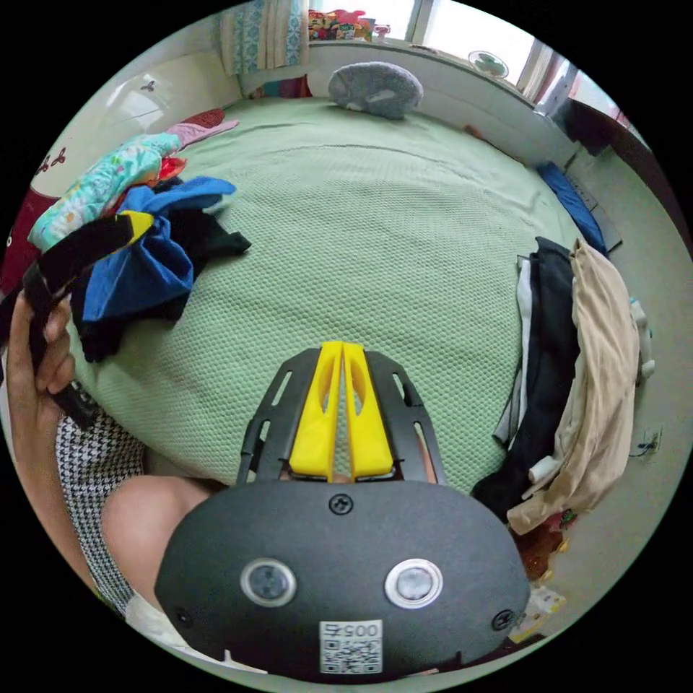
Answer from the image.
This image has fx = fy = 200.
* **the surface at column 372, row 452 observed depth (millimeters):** 62
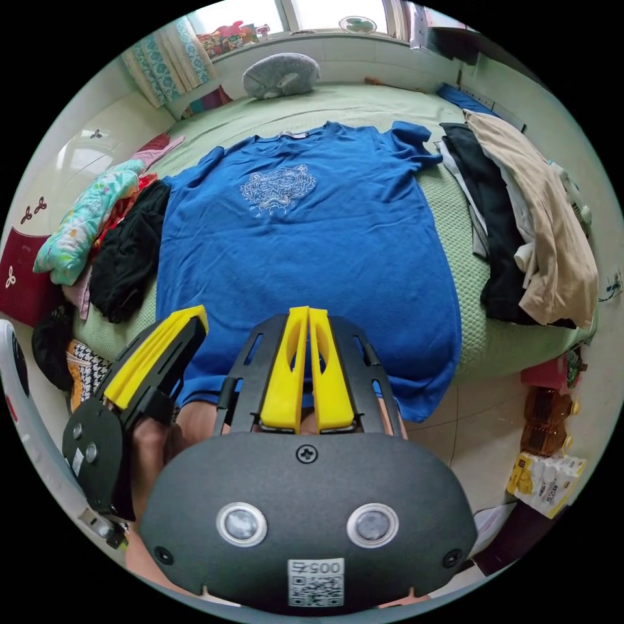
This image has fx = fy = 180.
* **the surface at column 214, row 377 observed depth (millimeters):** 197
